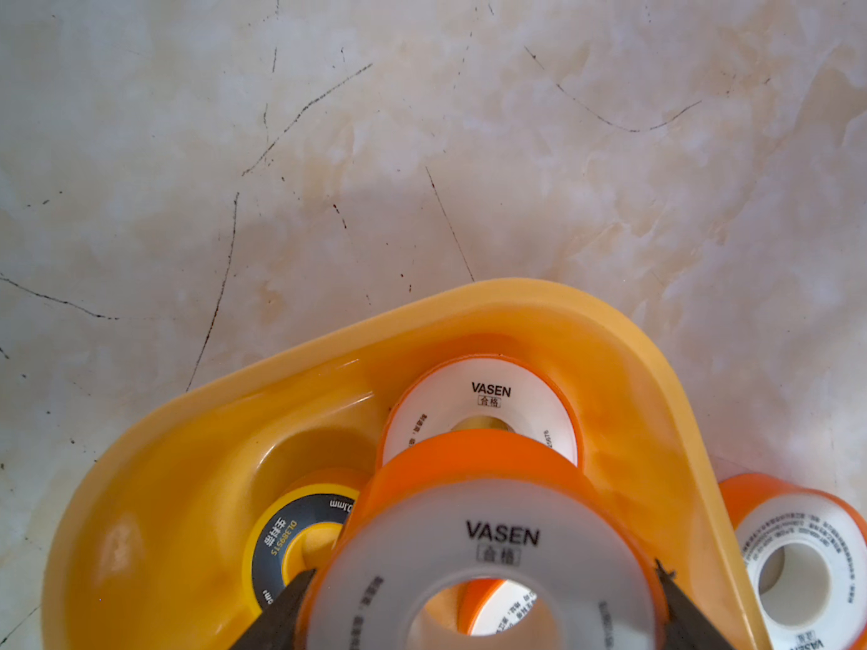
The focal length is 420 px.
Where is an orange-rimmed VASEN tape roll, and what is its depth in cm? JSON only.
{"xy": [477, 505], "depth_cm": 7.0}
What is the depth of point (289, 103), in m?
0.158
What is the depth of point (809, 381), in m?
0.178
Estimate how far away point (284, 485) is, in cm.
15.6
